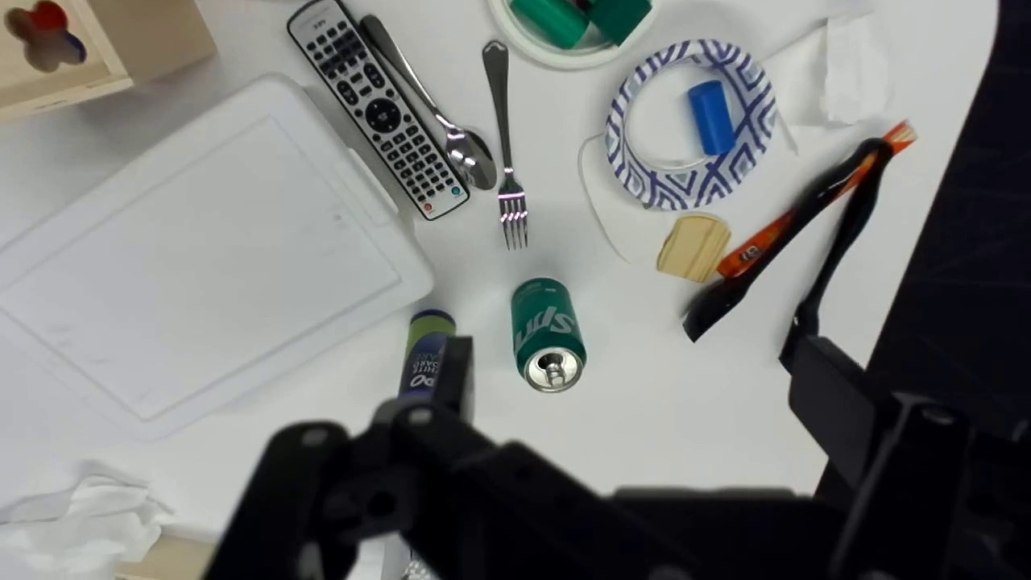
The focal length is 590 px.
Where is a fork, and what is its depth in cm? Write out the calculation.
Location: (495, 51)
Edge pixels: (495, 40), (517, 248)
Size in pixels = √((517 - 495)² + (248 - 40)²) = 209 px
True size ≈ 19.5 cm
Depth = focal length · true size / size in pixels = 590 · 19.5 / 209 = 55.0 cm
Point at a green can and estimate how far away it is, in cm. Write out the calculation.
Location: (549, 349)
Edge pixels: (513, 344), (579, 326)
Size in pixels = √((579 - 513)² + (344 - 326)²) = 68 px
True size ≈ 6.3 cm
Depth = focal length · true size / size in pixels = 590 · 6.3 / 68 = 54.7 cm
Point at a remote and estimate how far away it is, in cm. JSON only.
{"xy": [324, 29], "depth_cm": 46.5}
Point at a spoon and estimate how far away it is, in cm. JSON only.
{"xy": [467, 150], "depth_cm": 53.1}
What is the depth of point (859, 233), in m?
0.626
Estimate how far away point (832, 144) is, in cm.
57.2
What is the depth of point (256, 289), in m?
0.473
